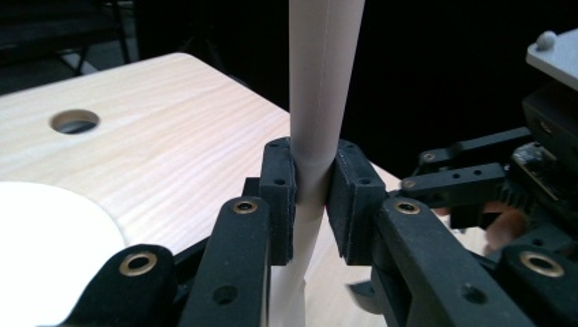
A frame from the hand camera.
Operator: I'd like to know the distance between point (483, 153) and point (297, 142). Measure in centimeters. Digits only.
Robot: 13.3
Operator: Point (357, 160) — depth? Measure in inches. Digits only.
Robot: 3.8
